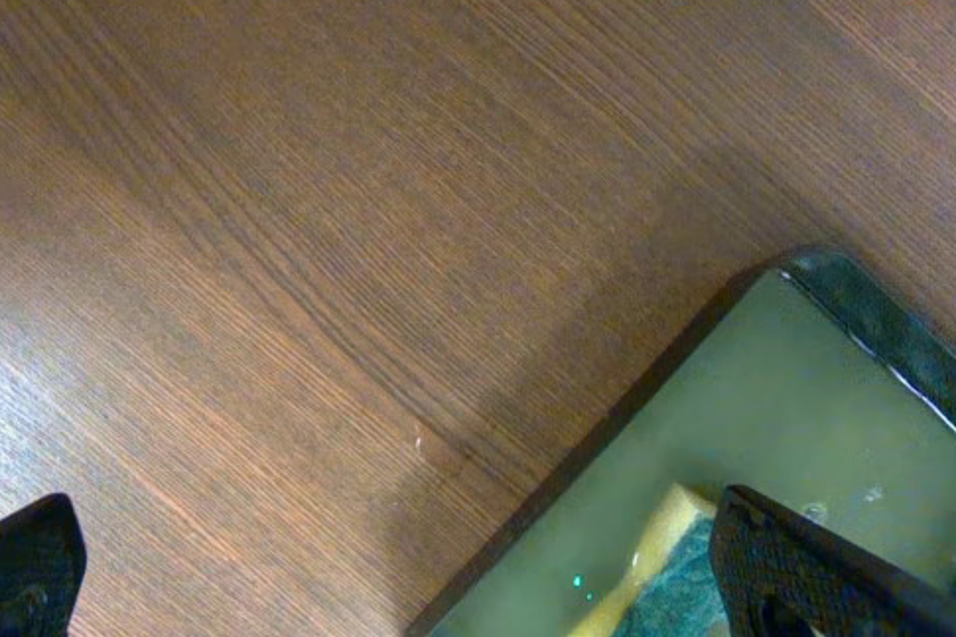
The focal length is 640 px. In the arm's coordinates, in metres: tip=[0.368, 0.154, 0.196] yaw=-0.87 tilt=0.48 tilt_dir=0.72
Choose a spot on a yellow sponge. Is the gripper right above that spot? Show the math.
Yellow sponge: at (682, 505)
Where the gripper would land: (403, 380)
Gap right in the picture ≈ 0.130 m
Gap up in the picture ≈ -0.056 m
Picture right, in the arm's axes = (cos(yaw), sin(yaw)) = (cos(-0.87), sin(-0.87)) = (0.645, -0.764)
Picture up, in the arm's axes = (-sin(yaw), cos(yaw)) = (0.764, 0.645)
Move = gap right · picture right + gap up · picture up = 0.130 · (0.645, -0.764) + (-0.056) · (0.764, 0.645) = (0.041, -0.135) m
Target = tip + move = (0.368, 0.154) + (0.041, -0.135) = (0.409, 0.019) m
Distance to move = √(0.041² + (-0.135)²) = 0.141 m
Lined up (within 0.02 m)? 0.141 ≥ 0.02, so no
